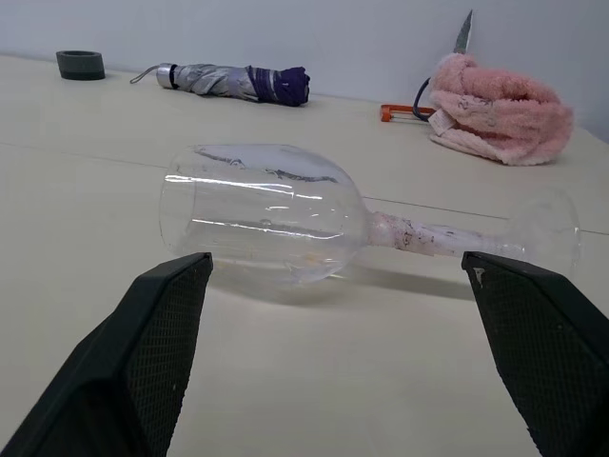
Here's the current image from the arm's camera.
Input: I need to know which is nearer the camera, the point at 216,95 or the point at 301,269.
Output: the point at 301,269
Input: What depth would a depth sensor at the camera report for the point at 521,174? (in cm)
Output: 37.0 centimeters
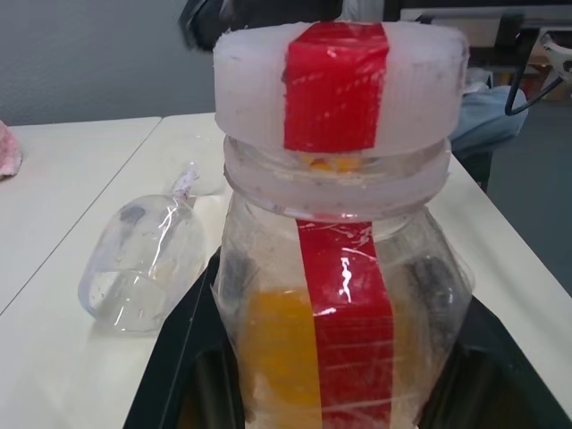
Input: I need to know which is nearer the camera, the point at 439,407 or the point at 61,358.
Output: the point at 439,407
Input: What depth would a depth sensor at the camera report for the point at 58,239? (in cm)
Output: 31.9 centimeters
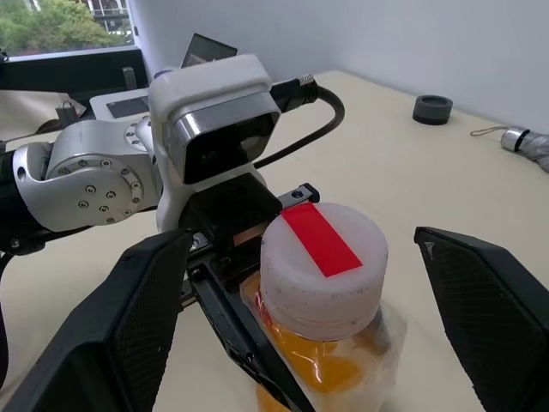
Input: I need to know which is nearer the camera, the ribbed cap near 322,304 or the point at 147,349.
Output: the point at 147,349
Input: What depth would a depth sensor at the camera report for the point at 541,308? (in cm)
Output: 6.1 centimeters
